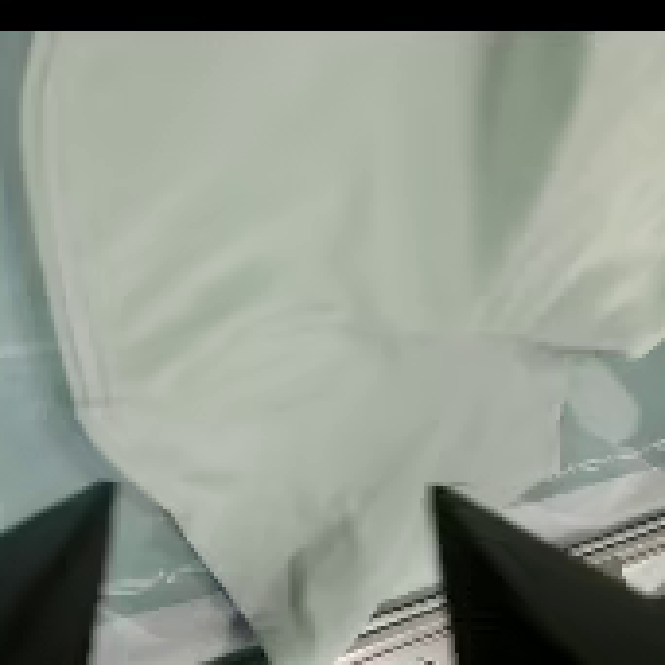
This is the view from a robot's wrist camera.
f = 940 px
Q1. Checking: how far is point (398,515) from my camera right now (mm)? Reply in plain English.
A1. In camera coordinates, point (398,515) has a depth of 421 millimeters.

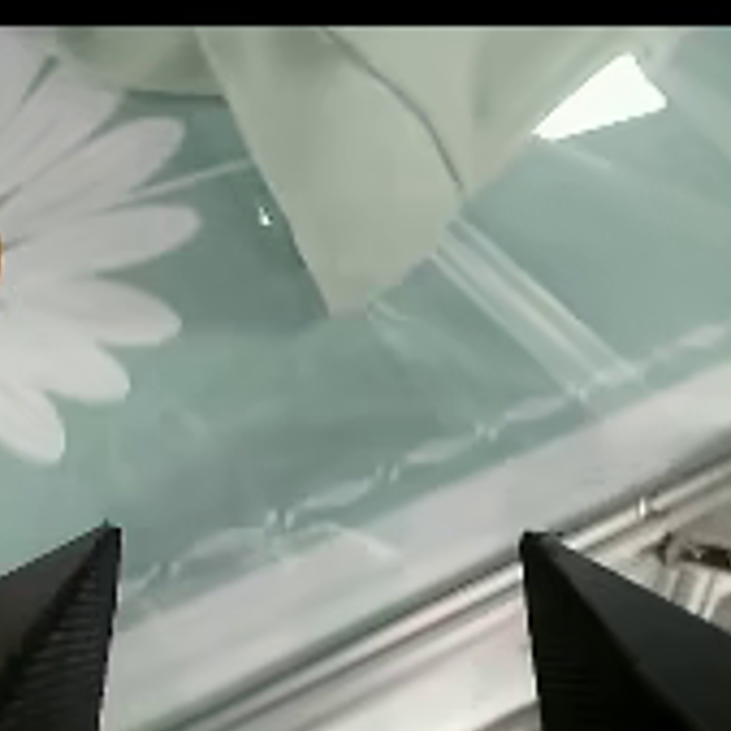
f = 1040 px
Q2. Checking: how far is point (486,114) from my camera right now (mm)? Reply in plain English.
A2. In camera coordinates, point (486,114) has a depth of 247 millimeters.

